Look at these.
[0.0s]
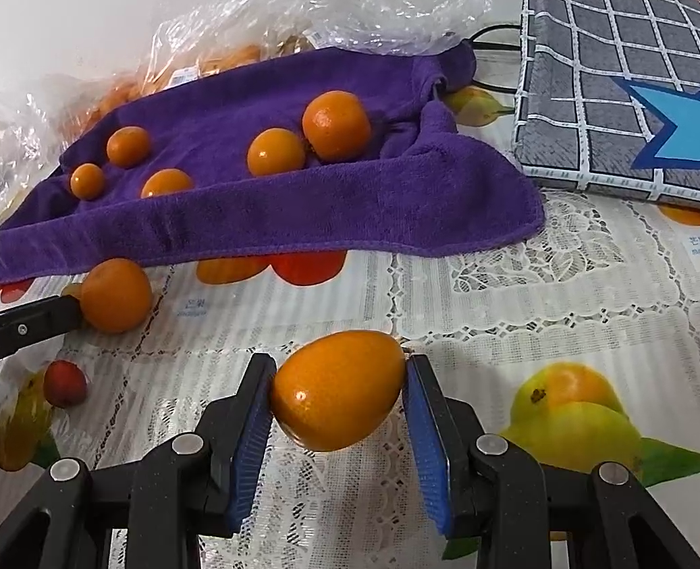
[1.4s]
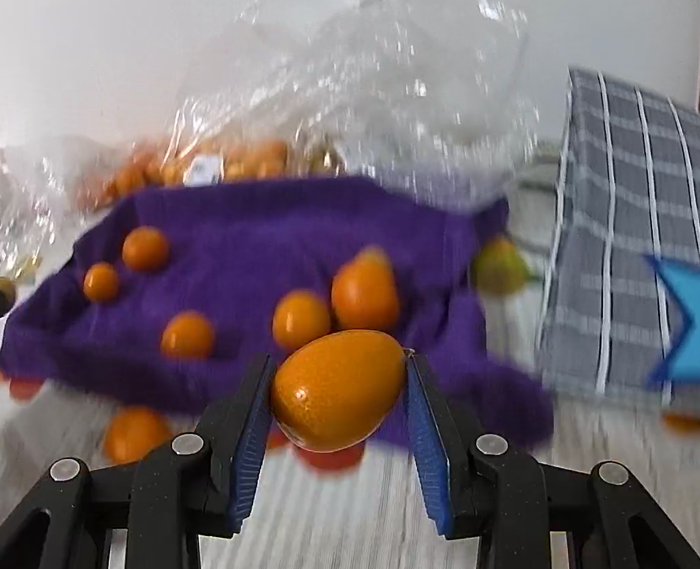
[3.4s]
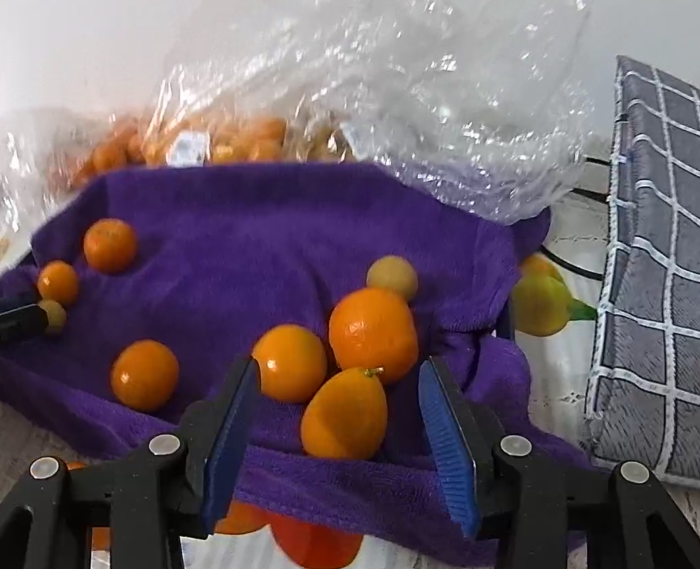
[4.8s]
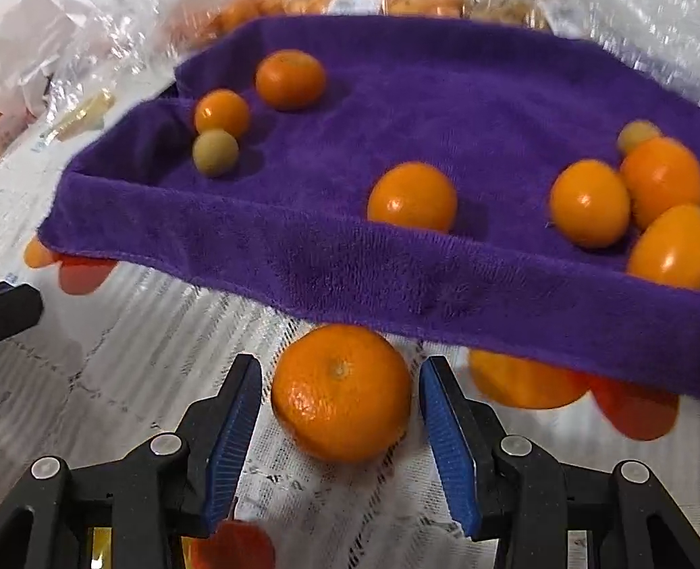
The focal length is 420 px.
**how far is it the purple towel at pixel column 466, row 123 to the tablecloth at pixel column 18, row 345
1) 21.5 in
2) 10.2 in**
2

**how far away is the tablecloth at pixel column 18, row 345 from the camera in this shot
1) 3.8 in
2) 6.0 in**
2

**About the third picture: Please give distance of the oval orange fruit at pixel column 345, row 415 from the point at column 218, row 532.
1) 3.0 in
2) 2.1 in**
1

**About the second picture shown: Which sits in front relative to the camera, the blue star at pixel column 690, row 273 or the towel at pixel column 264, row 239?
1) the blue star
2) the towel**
1

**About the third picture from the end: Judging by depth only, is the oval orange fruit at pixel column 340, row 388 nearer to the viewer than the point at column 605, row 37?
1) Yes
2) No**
1

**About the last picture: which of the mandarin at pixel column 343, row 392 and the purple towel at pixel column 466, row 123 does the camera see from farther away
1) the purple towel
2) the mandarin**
1

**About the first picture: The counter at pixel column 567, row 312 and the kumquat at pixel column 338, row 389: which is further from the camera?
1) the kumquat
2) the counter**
2

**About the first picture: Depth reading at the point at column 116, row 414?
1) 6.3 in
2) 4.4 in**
1

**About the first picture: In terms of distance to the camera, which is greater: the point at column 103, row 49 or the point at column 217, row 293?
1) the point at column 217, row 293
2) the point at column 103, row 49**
2

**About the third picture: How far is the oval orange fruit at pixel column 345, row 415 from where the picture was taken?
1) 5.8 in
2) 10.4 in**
1

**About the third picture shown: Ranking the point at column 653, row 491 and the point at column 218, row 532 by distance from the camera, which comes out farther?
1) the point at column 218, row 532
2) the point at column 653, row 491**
1

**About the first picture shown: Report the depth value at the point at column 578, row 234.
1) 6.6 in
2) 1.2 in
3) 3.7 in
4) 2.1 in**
1

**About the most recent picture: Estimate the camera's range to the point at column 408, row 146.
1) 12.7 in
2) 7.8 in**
2

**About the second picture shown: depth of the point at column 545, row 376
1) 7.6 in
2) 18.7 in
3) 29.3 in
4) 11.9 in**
1

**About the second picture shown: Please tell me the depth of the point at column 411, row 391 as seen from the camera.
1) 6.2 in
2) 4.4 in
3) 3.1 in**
2

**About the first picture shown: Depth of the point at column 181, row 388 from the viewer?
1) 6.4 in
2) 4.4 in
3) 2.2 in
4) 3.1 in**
1

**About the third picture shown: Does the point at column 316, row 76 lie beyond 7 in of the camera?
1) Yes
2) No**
1

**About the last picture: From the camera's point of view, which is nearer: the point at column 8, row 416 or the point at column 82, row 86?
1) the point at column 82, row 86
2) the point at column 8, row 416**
2

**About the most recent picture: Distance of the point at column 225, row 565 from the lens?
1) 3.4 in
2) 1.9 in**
1

